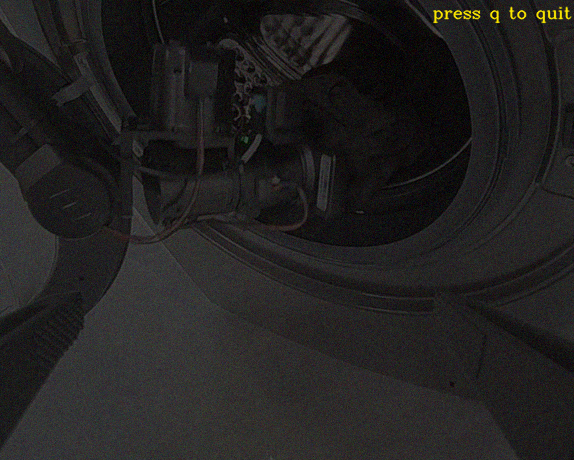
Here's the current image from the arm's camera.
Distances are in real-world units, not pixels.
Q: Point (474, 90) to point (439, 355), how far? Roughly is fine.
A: Roughly 34 cm
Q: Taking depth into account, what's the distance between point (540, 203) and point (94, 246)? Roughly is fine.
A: Roughly 41 cm
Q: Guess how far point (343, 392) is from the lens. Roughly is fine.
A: Roughly 57 cm
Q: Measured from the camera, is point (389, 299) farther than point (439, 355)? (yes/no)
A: No
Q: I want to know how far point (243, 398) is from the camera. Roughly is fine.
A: Roughly 61 cm
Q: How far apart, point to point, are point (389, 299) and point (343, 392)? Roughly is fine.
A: Roughly 27 cm
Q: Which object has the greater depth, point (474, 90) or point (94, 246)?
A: Point (94, 246)
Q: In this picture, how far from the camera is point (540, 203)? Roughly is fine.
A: Roughly 19 cm
